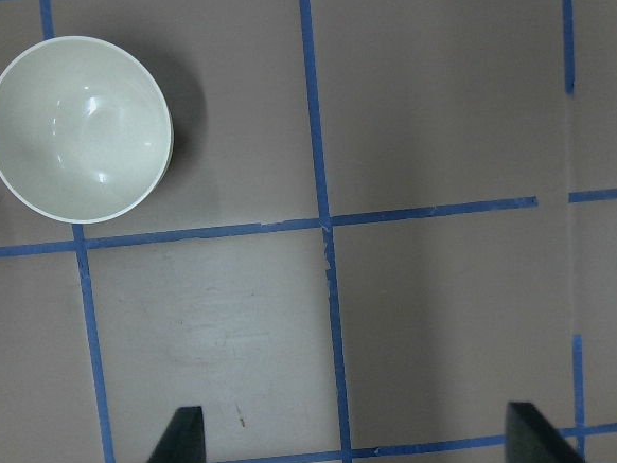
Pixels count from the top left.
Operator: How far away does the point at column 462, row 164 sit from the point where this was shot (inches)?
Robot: 19 inches.
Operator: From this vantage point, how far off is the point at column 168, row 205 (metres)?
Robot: 0.48 metres.
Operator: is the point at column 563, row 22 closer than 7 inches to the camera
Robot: Nope.
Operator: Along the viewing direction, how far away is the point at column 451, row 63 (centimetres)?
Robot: 46 centimetres.
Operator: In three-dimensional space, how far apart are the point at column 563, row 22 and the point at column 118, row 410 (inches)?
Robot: 23 inches.
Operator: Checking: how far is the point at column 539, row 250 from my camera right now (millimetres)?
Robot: 481 millimetres.
